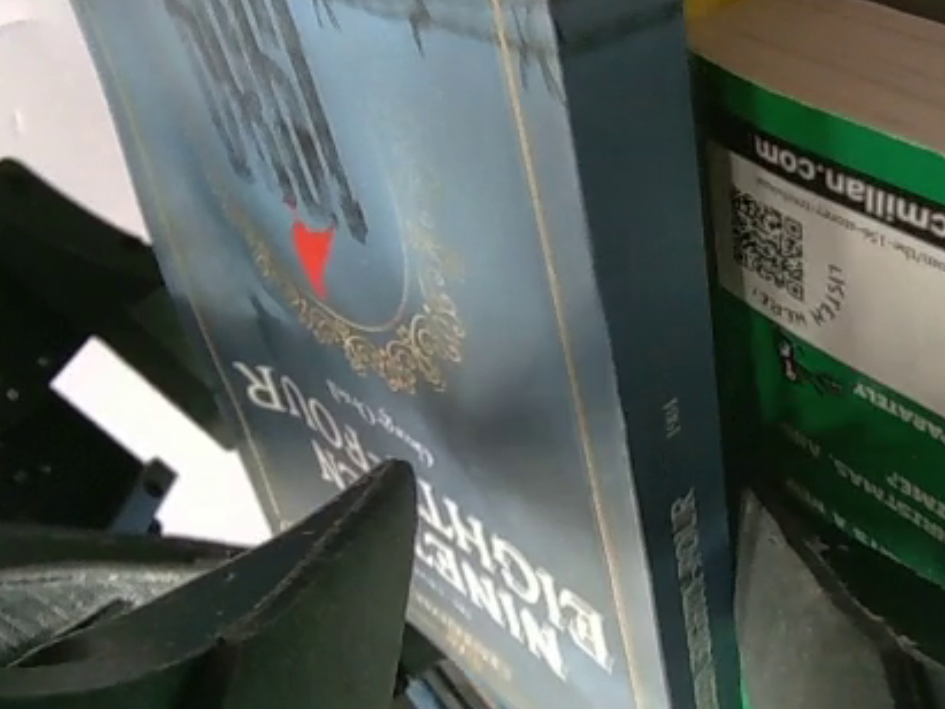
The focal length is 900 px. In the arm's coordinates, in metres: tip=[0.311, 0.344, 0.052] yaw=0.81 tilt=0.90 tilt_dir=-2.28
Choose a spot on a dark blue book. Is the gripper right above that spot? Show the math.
Dark blue book: at (387, 31)
Spot straight below the gripper: (570, 477)
Offset right in the picture ≈ -0.024 m
Offset up in the picture ≈ 0.073 m
Picture right, in the arm's axes = (cos(yaw), sin(yaw)) = (cos(0.81), sin(0.81)) = (0.689, 0.724)
Picture up, in the arm's axes = (-sin(yaw), cos(yaw)) = (-0.724, 0.689)
Move = offset right × picture right + offset up × picture up = -0.024 × (0.689, 0.724) + 0.073 × (-0.724, 0.689) = (-0.069, 0.033) m
Target = tip + move = (0.311, 0.344) + (-0.069, 0.033) = (0.242, 0.377) m
Distance to move = √((-0.069)² + 0.033²) = 0.076 m
Lined up (within 0.02 m)? 0.076 ≥ 0.02, so no
